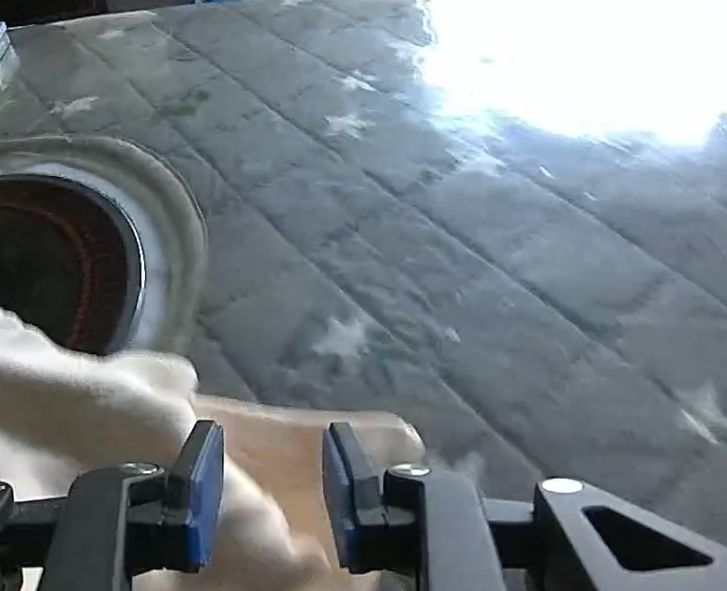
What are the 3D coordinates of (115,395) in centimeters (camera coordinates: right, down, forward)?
(-6.4, 2.7, 17.3)

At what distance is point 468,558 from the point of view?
7.6 cm

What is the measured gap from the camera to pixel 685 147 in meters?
0.316

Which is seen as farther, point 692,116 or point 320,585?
point 692,116

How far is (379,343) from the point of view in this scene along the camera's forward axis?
24.8cm

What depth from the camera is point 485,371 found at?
235 mm

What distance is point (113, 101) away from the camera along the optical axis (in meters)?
0.401

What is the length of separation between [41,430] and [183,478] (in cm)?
9.6

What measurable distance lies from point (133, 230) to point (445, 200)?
0.143 metres

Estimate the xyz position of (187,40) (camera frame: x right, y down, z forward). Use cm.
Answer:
(-12.0, -17.8, 45.1)

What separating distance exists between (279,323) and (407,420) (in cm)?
6.5

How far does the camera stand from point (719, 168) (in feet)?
0.995

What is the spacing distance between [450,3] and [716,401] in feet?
1.131

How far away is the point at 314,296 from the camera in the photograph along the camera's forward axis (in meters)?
0.267

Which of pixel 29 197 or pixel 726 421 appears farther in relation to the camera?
pixel 29 197

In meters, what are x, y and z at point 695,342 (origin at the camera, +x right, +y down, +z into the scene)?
(0.122, 0.018, 0.234)

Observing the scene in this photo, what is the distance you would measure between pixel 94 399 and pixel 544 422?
0.453 feet

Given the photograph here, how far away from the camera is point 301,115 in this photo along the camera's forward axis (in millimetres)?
362

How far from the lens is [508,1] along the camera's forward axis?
17.76 inches

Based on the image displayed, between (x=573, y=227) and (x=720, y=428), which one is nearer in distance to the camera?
(x=720, y=428)

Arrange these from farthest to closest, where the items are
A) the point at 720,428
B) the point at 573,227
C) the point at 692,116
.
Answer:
the point at 692,116 → the point at 573,227 → the point at 720,428

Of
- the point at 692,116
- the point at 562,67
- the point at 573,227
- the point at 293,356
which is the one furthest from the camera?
the point at 562,67

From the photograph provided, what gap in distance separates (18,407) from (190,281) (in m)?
0.110
